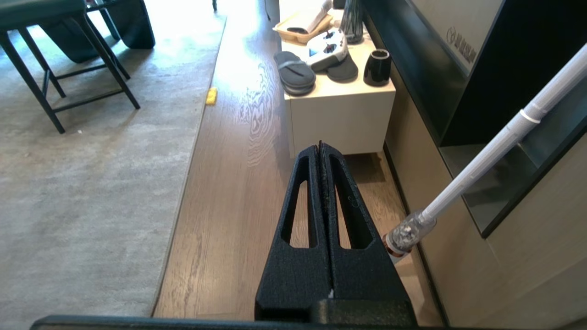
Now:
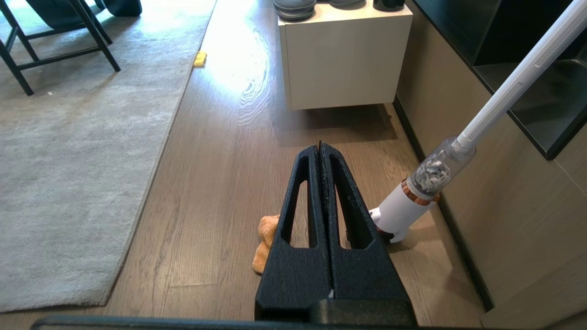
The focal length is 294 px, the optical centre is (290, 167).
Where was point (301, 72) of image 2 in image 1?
[302, 131]
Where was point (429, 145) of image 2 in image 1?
[410, 194]
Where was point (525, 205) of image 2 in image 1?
[474, 262]
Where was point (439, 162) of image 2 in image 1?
[409, 228]
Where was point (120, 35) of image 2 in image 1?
[137, 69]
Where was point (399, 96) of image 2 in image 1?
[387, 143]
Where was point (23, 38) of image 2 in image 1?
[53, 80]
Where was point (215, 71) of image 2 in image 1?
[225, 110]
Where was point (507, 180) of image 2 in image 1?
[462, 240]
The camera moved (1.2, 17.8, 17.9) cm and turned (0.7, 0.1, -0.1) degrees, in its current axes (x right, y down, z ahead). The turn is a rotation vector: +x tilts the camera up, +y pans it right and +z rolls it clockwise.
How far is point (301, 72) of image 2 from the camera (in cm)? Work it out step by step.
In image 1: (302, 131)
Lens distortion: small
Without the rotation = (302, 131) rotated by (-0.7, -0.1, 0.1) degrees = (302, 135)
Shift in y = 135 - 72 = 63 px
Pixels from centre = 135 - 167 = -32 px
Depth = (focal length × move down - pixels from centre × move ahead) / shift = (294 × 17.8 - (-32) × 17.9) / 63 = (5233.2 - (-572.8)) / 63 = 5806 / 63 = 92.2 cm
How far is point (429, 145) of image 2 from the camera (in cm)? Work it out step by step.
In image 1: (410, 194)
Lens distortion: small
Without the rotation = (410, 194) rotated by (-0.7, -0.1, 0.1) degrees = (409, 198)
Shift in y = 198 - 145 = 53 px
Pixels from centre = 198 - 167 = 31 px
Depth = (focal length × move down - pixels from centre × move ahead) / shift = (294 × 17.8 - 31 × 17.9) / 53 = (5233.2 - 554.9) / 53 = 4678.3 / 53 = 88.3 cm
